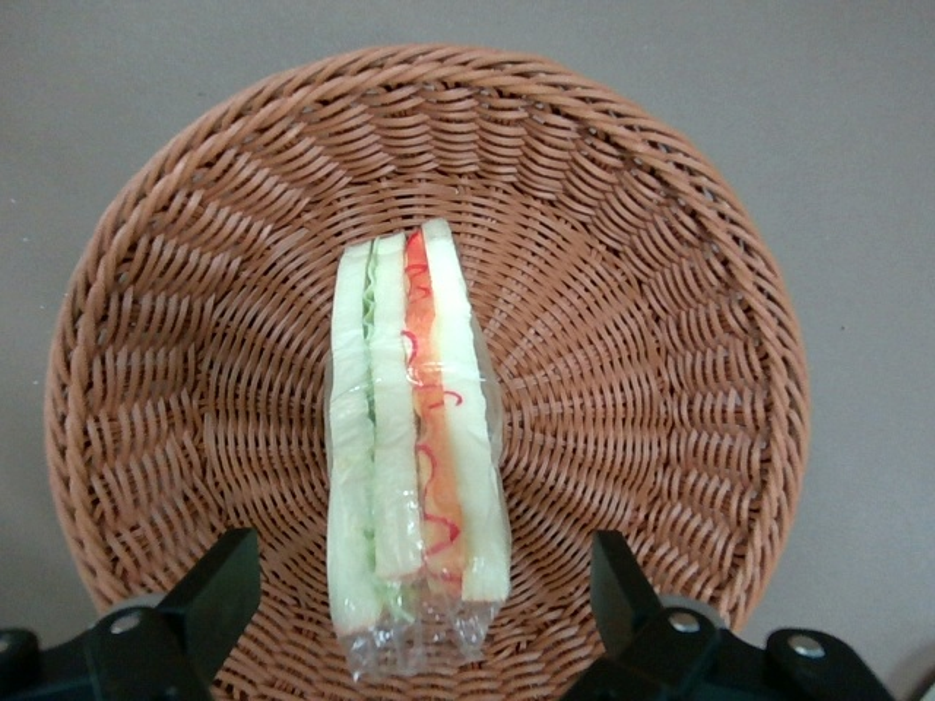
(1) What's the distance from the claw tips to the sandwich at (417,453)? Report lengths in cm. Round it. Digits only.
Solution: 3
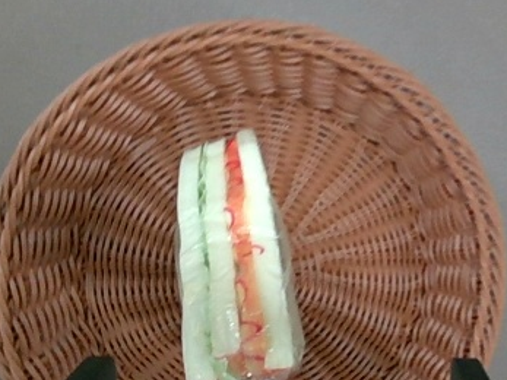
(2) What's the distance from the claw tips to the basket at (384,120)? Report lengths in cm. Round it. Digits only.
Solution: 20
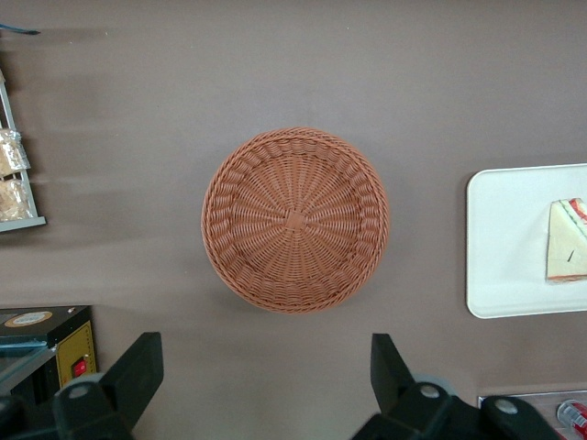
(3) What's the distance from the claw tips to the basket at (295,221)? Report lengths in cm. Round it. Digits only.
Solution: 44
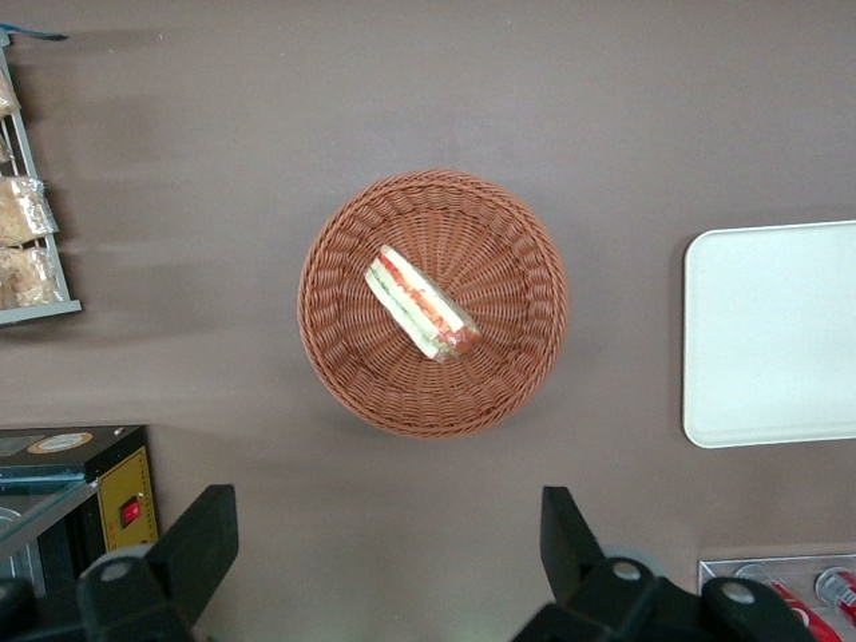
(4) What's the distance from the claw tips to the sandwich at (421,305)? Report lengths in cm. Round it. Digits only.
Solution: 36
